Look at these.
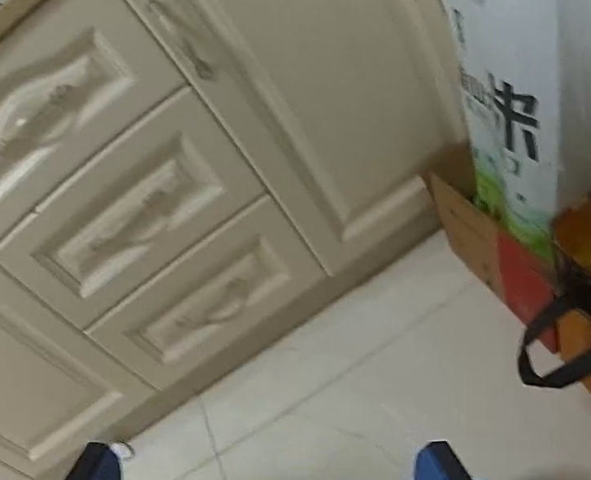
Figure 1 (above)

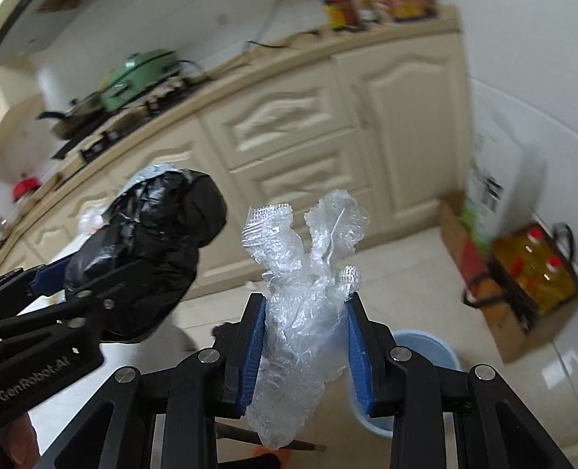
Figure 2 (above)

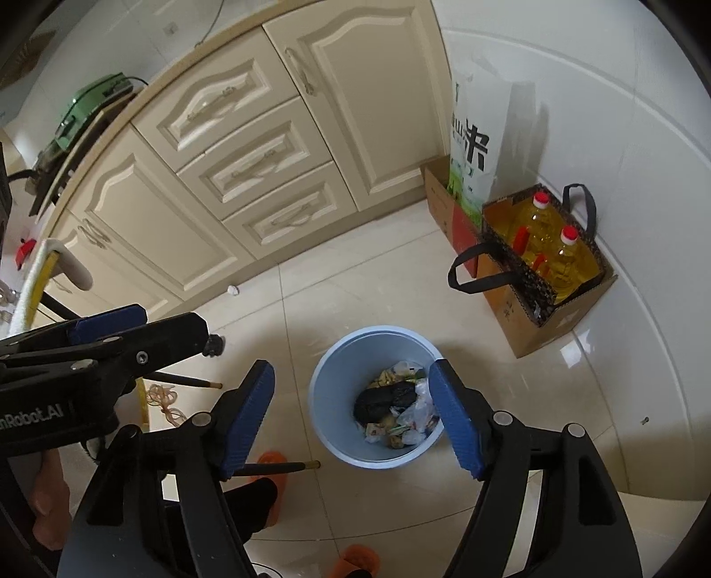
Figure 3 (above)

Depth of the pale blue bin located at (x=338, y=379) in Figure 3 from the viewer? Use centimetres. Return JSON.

{"value_cm": 51.2}

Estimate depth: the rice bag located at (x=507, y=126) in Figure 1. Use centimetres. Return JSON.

{"value_cm": 52.8}

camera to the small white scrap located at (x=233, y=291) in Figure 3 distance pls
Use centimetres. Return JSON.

{"value_cm": 99.6}

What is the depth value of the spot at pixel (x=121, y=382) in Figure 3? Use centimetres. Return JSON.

{"value_cm": 7.1}

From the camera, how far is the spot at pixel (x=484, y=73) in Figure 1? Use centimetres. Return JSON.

{"value_cm": 54.0}

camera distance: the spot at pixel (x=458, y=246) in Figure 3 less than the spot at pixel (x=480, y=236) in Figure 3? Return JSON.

{"value": false}

